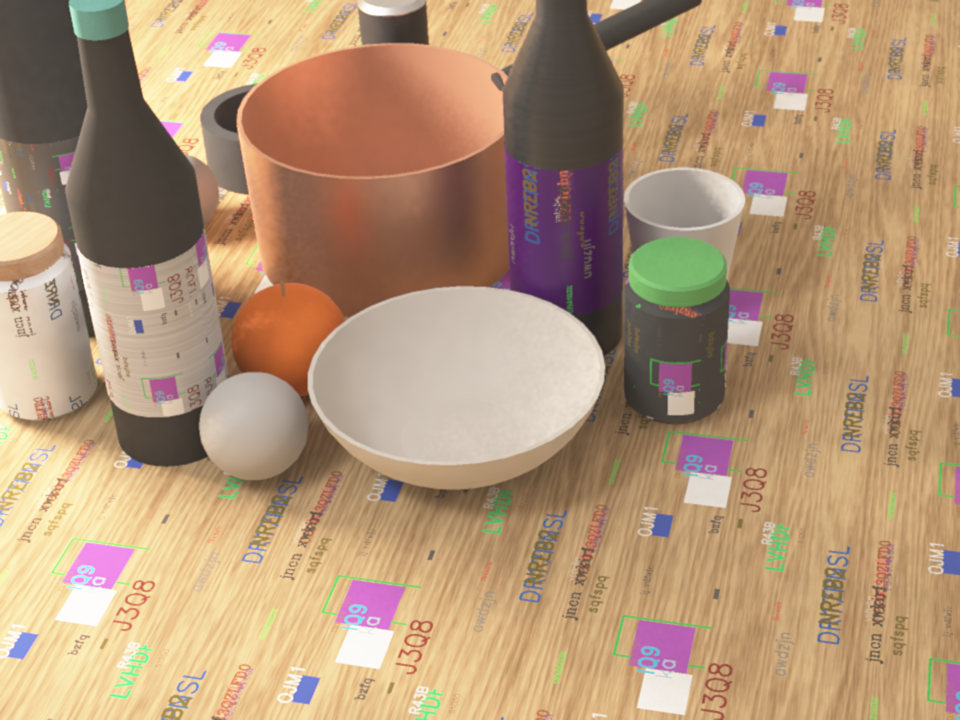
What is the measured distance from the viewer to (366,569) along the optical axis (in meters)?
1.02

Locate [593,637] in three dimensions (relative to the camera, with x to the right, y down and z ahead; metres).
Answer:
(0.063, 0.154, 0.970)

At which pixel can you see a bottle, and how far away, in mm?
(141, 252), 1012 mm

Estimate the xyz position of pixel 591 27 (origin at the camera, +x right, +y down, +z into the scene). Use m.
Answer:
(0.068, -0.202, 1.063)

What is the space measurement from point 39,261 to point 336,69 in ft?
1.07

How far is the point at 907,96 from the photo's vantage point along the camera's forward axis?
1.45 m

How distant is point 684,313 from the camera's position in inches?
41.81

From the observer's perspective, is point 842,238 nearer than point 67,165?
No

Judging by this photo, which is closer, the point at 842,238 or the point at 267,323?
the point at 267,323

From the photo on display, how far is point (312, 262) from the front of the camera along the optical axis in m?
1.21

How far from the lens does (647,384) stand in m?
1.10

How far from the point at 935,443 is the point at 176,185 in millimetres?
491

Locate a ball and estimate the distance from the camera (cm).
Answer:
(253, 426), 104.9 cm

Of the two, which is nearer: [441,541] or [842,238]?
[441,541]

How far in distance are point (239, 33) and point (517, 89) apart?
1.965 ft

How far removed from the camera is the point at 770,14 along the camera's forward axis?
158.9cm

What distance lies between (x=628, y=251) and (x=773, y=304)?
121 millimetres

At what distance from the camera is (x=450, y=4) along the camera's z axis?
5.367ft

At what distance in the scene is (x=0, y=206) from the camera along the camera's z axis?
1374mm
